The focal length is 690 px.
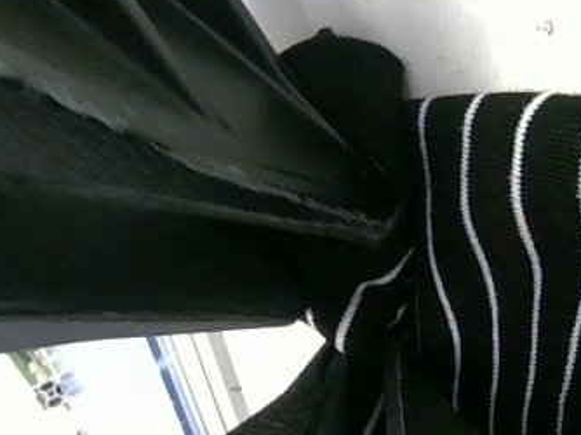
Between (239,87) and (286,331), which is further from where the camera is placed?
(286,331)

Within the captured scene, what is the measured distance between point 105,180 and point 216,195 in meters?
0.016

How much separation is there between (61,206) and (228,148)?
0.116 ft

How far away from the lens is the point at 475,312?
0.373 feet

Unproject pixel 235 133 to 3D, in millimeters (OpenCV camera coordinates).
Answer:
(-7, -11, 97)

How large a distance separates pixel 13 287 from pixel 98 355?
395 mm

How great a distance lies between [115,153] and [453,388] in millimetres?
75

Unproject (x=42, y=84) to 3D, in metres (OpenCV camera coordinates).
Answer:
(-0.025, -0.014, 0.076)

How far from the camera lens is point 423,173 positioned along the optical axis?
0.379ft

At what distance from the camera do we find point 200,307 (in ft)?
0.383

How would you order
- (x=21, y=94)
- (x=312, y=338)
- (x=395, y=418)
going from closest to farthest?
(x=21, y=94) → (x=395, y=418) → (x=312, y=338)

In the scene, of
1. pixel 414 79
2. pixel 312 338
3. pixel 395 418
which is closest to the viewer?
pixel 395 418

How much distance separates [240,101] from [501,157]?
1.52 inches

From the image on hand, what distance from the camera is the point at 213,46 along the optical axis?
108 millimetres

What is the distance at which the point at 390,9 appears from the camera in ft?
0.380

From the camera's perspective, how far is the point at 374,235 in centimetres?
11.8

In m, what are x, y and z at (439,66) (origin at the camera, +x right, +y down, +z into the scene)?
(0.024, -0.024, 0.111)

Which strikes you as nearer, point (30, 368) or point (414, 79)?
point (414, 79)

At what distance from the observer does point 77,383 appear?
2.107ft

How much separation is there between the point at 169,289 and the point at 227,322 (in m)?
0.012

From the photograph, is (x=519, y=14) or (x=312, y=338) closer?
(x=519, y=14)

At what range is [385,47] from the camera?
0.120m

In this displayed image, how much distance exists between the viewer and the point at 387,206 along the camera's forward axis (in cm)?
11.7
